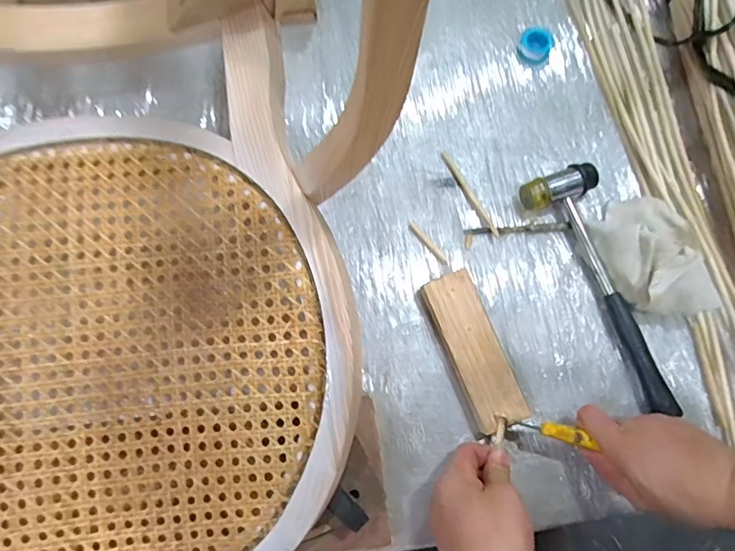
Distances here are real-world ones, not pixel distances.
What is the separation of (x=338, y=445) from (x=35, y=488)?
0.250m

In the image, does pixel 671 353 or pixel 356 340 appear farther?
pixel 671 353

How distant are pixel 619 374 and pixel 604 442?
0.333ft

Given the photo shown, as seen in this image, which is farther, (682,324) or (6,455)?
(682,324)

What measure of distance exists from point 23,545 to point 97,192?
294mm

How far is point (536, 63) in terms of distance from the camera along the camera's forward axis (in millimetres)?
609

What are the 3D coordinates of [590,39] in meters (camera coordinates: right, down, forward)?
(0.287, -0.303, 0.620)

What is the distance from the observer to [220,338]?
40.4cm

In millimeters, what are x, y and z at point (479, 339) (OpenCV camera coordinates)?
(114, 65, 490)

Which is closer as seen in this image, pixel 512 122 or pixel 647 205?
pixel 647 205

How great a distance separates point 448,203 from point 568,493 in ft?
1.071

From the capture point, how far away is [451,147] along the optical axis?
57.2 cm

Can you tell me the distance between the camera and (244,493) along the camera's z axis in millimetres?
395

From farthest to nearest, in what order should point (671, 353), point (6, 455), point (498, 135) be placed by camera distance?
point (498, 135)
point (671, 353)
point (6, 455)

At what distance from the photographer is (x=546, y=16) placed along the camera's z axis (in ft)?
2.082

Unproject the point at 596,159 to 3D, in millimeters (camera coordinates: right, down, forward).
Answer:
(272, -138, 575)

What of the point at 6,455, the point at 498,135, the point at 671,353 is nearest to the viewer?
the point at 6,455

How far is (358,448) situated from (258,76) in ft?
1.116

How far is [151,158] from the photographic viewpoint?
43.2cm

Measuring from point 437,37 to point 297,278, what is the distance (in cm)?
40.4

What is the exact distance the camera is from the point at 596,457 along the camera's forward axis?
1.455ft

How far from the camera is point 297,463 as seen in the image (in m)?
0.393

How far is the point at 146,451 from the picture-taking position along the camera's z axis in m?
0.399
